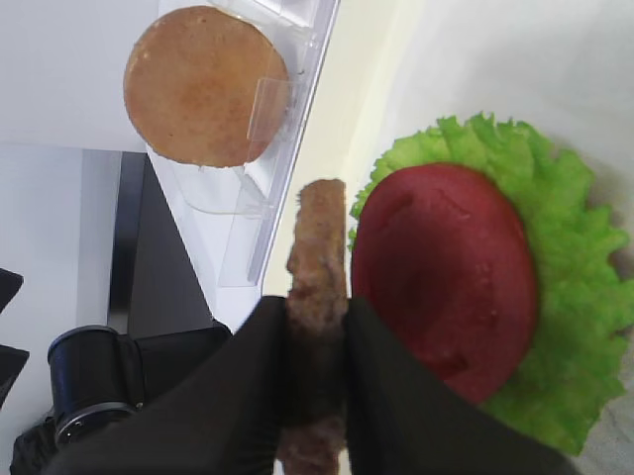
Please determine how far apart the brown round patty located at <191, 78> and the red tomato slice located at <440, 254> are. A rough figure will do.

189 millimeters or so.

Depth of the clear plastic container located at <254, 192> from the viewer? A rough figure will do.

Approximately 354 millimeters.

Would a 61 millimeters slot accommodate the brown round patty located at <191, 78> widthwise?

no

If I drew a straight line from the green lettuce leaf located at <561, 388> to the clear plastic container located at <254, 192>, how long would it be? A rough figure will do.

I'd say 257 millimeters.

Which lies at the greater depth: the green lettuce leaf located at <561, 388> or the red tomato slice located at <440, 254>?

Probably the red tomato slice.

